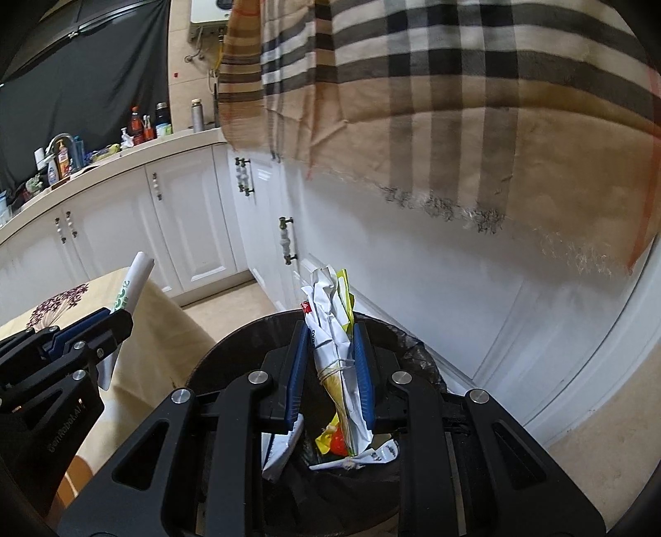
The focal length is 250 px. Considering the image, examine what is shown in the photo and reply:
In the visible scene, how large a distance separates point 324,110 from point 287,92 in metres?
0.100

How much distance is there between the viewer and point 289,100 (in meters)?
0.283

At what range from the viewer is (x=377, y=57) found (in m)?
0.155

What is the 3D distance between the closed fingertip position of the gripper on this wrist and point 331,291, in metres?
0.024

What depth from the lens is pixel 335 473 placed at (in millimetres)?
225

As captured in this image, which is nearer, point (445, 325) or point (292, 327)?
point (445, 325)

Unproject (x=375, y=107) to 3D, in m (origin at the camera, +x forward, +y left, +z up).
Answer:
(0.185, -0.037, 0.136)

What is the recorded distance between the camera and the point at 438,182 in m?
0.172

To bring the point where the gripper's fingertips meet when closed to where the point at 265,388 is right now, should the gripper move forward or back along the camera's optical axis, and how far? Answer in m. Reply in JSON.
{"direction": "back", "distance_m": 0.056}

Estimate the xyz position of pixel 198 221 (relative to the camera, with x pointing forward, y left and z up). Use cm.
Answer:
(100.3, 58.7, 19.9)

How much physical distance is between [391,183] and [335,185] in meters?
0.181

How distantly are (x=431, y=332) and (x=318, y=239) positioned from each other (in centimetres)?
27.1

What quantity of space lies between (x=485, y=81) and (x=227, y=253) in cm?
121.4

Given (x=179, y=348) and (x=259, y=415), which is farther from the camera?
(x=179, y=348)

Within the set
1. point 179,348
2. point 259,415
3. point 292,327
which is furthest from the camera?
point 179,348

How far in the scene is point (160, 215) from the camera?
2.892ft

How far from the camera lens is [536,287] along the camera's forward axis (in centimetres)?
16.7

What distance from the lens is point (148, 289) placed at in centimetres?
30.9

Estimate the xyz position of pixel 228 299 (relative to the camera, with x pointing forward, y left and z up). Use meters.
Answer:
(1.209, 0.524, -0.169)

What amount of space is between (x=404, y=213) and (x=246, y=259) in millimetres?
1075

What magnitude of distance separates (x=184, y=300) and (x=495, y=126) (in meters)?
1.360

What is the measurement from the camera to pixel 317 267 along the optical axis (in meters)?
0.527

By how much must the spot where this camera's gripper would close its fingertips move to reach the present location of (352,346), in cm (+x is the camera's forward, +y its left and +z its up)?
(-1.7, -0.8, 0.0)

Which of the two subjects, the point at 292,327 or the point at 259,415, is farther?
the point at 292,327

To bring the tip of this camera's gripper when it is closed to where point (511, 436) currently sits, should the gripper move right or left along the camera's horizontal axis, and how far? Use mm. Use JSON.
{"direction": "right", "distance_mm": 49}

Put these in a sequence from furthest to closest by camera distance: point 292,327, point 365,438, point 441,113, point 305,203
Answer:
point 305,203, point 292,327, point 441,113, point 365,438

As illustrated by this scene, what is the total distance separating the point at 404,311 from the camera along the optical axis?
1.094ft
